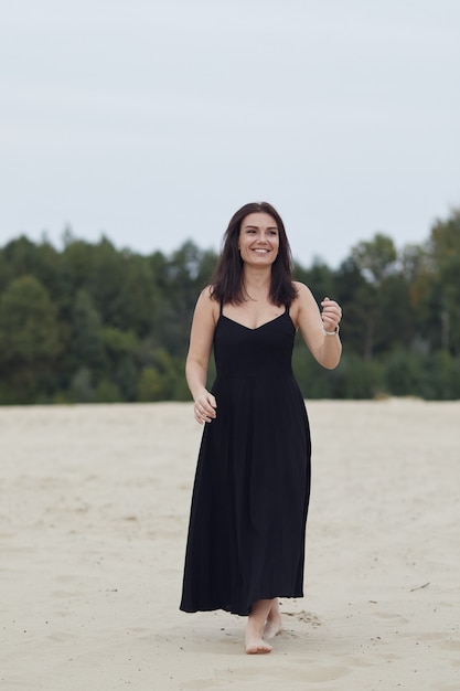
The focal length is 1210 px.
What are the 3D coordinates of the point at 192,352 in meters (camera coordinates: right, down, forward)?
(-0.18, 0.03, 5.75)

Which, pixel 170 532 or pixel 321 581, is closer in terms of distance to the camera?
pixel 321 581

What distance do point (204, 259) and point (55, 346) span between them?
15.2 metres

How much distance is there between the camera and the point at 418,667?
4.98m

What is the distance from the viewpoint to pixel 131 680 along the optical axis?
4836 mm

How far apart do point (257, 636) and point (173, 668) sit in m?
0.50

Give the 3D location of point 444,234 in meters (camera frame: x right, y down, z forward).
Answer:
(11.56, -5.99, 65.44)

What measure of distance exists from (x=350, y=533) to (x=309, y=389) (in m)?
45.1

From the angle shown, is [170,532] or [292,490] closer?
[292,490]

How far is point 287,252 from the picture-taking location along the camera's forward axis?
5.76m

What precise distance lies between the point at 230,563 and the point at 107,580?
195 cm

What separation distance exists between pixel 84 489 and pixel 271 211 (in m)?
6.73

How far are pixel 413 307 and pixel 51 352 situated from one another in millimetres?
21519

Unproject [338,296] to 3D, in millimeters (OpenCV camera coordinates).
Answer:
(6423, -2917, 72000)

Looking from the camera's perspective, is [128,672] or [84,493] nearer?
[128,672]

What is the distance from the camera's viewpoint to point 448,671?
4.89 metres

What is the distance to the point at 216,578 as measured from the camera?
5.58m

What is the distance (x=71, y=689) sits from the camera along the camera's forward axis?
468 cm

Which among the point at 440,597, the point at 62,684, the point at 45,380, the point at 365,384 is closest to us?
the point at 62,684

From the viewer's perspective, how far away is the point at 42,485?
1207cm

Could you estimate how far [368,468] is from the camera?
45.8ft

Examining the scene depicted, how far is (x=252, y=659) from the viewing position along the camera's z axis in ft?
17.1

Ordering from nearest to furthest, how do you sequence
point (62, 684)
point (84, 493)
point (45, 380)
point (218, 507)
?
point (62, 684) → point (218, 507) → point (84, 493) → point (45, 380)
